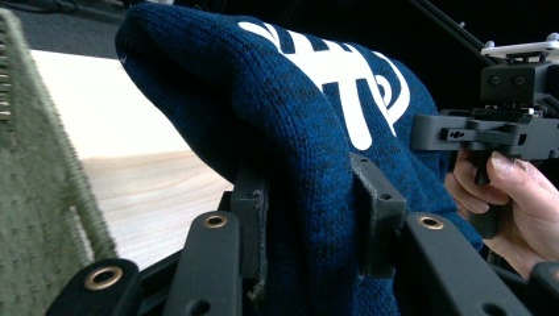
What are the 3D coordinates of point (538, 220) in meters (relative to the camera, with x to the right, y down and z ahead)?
(0.207, 0.050, 0.227)

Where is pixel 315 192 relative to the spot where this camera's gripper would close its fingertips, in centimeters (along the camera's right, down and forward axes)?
(0.0, 0.2, -3.4)

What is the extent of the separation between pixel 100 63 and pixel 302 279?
0.45 metres

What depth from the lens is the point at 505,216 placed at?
0.25m

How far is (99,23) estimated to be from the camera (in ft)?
5.41

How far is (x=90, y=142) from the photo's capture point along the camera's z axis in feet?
1.02

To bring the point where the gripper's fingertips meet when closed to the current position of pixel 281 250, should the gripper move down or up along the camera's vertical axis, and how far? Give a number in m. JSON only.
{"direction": "down", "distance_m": 0.021}

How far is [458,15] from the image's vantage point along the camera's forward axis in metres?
1.21

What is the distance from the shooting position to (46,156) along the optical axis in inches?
7.58

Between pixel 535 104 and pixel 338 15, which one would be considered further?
pixel 338 15

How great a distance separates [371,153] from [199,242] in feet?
0.33

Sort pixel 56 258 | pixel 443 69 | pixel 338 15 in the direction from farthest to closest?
pixel 338 15 > pixel 443 69 > pixel 56 258

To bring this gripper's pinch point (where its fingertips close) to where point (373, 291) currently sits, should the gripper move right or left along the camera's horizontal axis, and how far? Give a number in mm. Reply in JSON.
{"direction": "right", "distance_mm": 19}

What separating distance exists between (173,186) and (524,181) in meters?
0.33

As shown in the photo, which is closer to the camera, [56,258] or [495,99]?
[56,258]

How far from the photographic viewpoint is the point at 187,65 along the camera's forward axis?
0.09 metres

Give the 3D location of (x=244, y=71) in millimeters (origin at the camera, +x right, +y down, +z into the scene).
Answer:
(-10, -24, 81)

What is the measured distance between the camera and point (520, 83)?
0.23 m

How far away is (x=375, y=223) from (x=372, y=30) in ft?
4.95

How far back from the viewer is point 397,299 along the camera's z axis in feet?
0.24

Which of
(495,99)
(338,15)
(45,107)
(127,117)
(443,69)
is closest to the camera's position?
(45,107)

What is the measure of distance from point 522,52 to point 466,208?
13.9cm

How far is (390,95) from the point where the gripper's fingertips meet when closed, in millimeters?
113

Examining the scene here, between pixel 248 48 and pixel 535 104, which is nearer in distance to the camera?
pixel 248 48

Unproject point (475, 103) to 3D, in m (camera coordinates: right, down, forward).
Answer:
(0.794, -0.223, 1.154)

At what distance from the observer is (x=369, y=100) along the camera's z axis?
0.15 metres

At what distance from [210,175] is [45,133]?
208 mm
